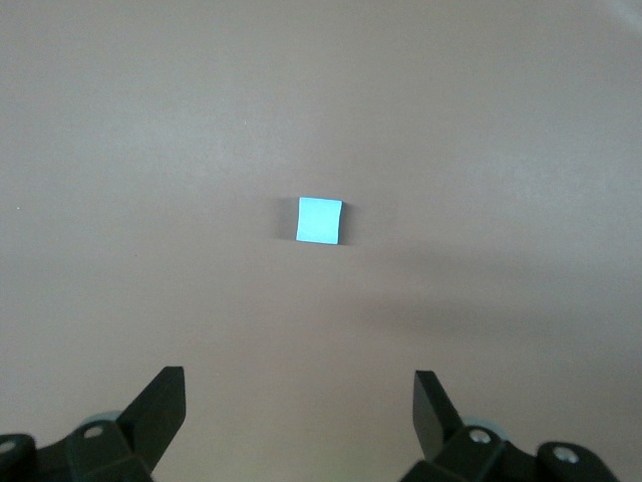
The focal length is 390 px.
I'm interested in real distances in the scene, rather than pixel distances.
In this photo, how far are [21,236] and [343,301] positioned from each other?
52.3 centimetres

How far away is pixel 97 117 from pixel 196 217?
212 mm

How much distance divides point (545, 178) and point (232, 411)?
2.054 ft

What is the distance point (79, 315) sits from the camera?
62.7cm

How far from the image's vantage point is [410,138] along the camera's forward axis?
23.35 inches

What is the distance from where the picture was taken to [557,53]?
0.578 metres

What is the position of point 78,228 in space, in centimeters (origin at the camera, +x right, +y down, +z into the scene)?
(-38.9, -2.7, 61.1)

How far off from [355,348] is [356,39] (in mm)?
478

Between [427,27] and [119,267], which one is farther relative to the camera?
[119,267]

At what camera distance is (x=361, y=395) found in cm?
63.9

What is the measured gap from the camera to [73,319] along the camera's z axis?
0.628 metres

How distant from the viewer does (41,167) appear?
60.0cm

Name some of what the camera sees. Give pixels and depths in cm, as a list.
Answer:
- blue block [320,220]: 54.9 cm

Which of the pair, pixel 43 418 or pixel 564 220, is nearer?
pixel 564 220

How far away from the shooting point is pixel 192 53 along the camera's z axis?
58.0 cm

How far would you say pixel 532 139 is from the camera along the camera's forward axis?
59.2 cm

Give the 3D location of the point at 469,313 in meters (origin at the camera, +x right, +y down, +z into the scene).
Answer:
(0.234, 0.110, 0.623)
